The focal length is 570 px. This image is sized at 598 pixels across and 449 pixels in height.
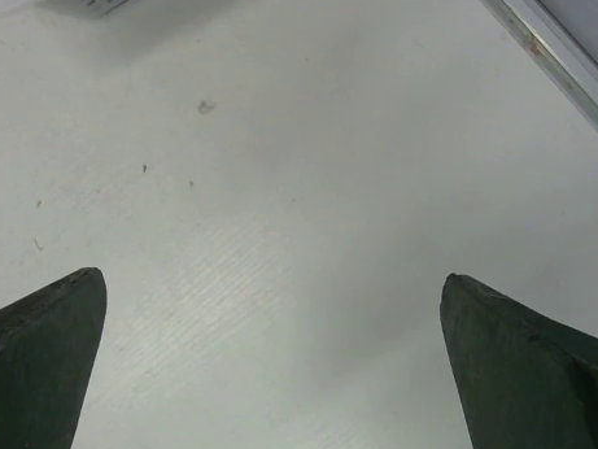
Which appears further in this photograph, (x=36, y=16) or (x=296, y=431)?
(x=36, y=16)

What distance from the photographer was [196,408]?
0.353m

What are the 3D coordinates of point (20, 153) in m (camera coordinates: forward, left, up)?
(0.378, 0.191, 0.049)

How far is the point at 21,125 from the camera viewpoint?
38.0 cm

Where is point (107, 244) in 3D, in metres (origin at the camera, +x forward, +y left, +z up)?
(0.367, 0.127, -0.013)

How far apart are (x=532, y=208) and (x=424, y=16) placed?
0.460 ft

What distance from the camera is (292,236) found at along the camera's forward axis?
1.173 feet

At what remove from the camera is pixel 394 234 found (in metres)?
0.353

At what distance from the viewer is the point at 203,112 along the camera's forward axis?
0.370m

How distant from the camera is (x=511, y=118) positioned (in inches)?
13.92

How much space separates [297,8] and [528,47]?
15.1cm

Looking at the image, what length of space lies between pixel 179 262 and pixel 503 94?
23.2 centimetres

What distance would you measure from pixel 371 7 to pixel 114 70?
0.178 metres

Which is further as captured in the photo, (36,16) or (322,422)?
(36,16)

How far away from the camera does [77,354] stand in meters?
0.128

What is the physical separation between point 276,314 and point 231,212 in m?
0.071

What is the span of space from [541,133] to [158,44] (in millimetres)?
256

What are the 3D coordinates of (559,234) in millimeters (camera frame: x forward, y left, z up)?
(344, -158, -6)

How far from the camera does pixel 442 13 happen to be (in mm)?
363

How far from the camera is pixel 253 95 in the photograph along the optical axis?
36.9 cm
